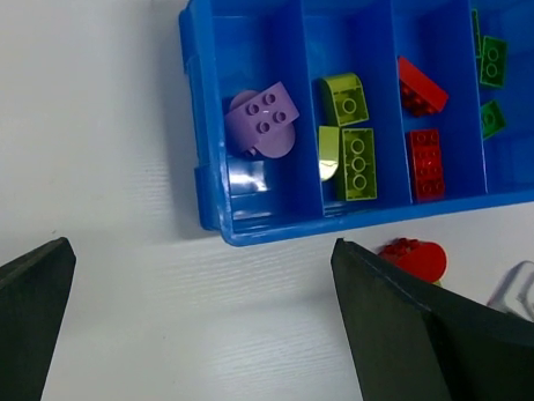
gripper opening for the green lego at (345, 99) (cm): 4
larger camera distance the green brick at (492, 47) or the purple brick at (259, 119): green brick
